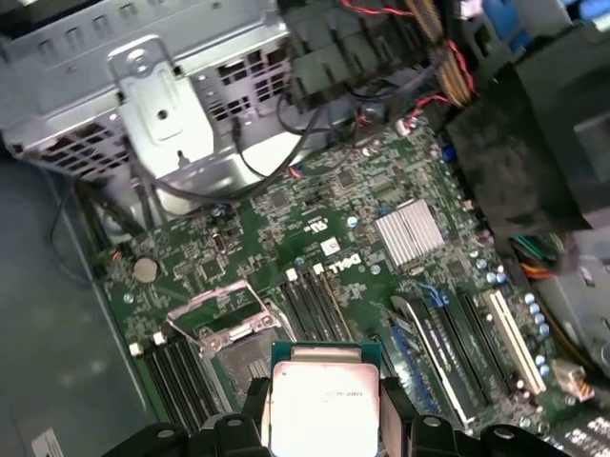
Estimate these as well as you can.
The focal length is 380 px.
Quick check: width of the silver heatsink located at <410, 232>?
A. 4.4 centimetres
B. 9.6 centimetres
A. 4.4 centimetres
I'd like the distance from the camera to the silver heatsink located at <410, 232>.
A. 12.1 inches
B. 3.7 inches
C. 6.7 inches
A. 12.1 inches
